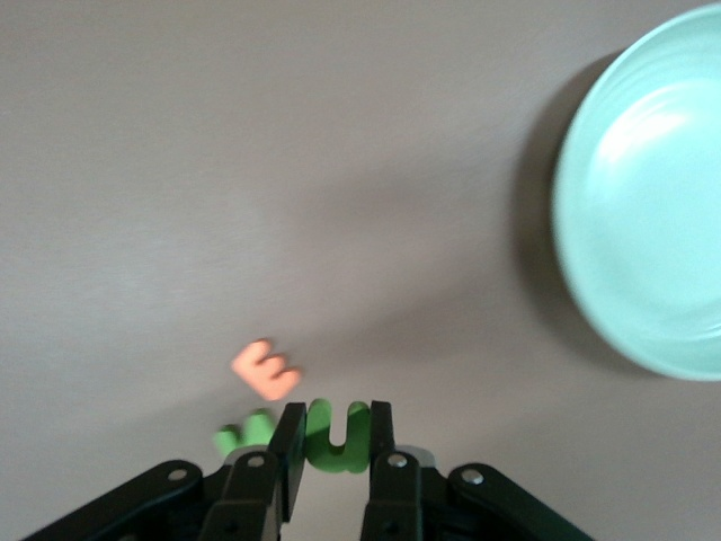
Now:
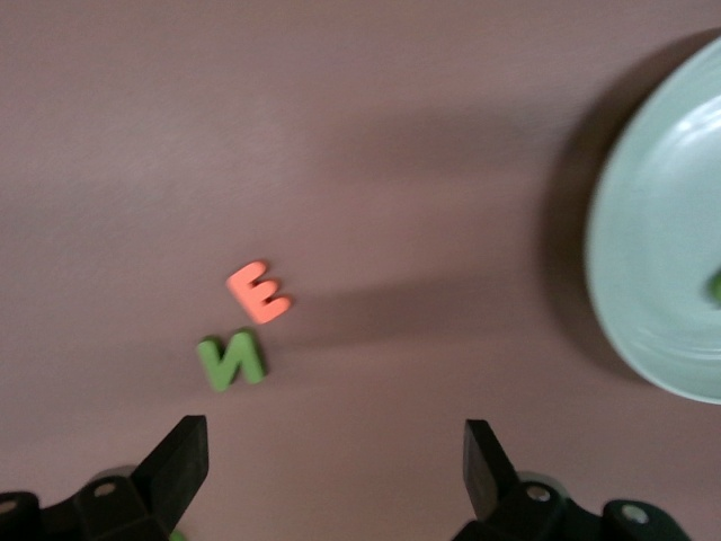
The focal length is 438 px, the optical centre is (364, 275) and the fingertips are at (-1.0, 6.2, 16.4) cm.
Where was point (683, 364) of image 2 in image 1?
[685, 347]
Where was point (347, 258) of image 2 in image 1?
[343, 318]
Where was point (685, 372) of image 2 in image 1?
[689, 354]
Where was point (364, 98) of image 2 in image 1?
[328, 170]
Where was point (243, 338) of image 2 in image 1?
[259, 419]
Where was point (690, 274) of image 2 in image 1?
[664, 263]
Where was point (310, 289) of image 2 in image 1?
[314, 355]
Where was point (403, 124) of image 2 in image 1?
[367, 185]
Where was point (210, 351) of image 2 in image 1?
[227, 440]
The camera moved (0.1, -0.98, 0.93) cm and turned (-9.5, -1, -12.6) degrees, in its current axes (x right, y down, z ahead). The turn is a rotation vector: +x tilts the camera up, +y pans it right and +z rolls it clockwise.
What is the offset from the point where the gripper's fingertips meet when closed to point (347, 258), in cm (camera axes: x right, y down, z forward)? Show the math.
Same point in image 1: (343, 318)
Lens distortion: small
Without the rotation = (343, 318) rotated by (9.5, 1, 12.6) degrees = (350, 241)
Parallax in y = 241 - 258 = -17 px
Pixels from centre = 241 - 275 = -34 px
Depth = (focal length * move down - pixels from centre * move ahead) / parallax = (438 * (-0.98) - (-34) * 0.93) / (-17) = (-429.24 - (-31.62)) / (-17) = -397.62 / (-17) = 23.4 cm
Right of the camera = (x - centre x) * depth / focal length = (347 - 364) * 23.4 / 438 = -0.9 cm
Down from the camera = (y - centre y) * depth / focal length = (258 - 275) * 23.4 / 438 = -0.9 cm
Offset = (right, down, depth) - fingertips = (-0.9, -0.9, 23.4) - (-1.0, 6.2, 16.4) = (0.1, -7.1, 7.0) cm
Between the fingers? no
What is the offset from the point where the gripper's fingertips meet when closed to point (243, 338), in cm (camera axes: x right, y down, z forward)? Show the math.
Same point in image 1: (259, 419)
Lens distortion: small
Without the rotation = (259, 419) rotated by (9.5, 1, 12.6) degrees = (251, 318)
Parallax in y = 318 - 338 = -20 px
Pixels from centre = 318 - 275 = 43 px
Depth = (focal length * move down - pixels from centre * move ahead) / parallax = (438 * (-0.98) - 43 * 0.93) / (-20) = (-429.24 - 39.99) / (-20) = -469.23 / (-20) = 23.5 cm
Right of the camera = (x - centre x) * depth / focal length = (243 - 364) * 23.5 / 438 = -6.5 cm
Down from the camera = (y - centre y) * depth / focal length = (338 - 275) * 23.5 / 438 = 3.4 cm
Offset = (right, down, depth) - fingertips = (-6.5, 3.4, 23.5) - (-1.0, 6.2, 16.4) = (-5.5, -2.8, 7.1) cm
Between the fingers? no
